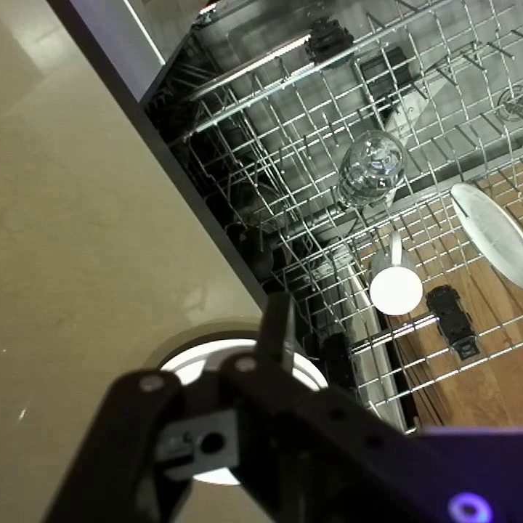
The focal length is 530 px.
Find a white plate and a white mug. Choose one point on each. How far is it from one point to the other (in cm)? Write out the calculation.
White plate: pixel (494, 231), depth ≈ 80.8 cm
White mug: pixel (394, 278), depth ≈ 81.0 cm
Gap in the image plane ≈ 16.8 cm
Depth gap = 81.0 - 80.8 = 0.2 cm
Total distance = sqrt(gap in the image plane^2 + depth gap^2) = sqrt(16.8^2 + 0.2^2) = 16.8 cm
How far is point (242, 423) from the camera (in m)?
0.110
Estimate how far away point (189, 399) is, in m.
0.111
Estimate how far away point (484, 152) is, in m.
0.799
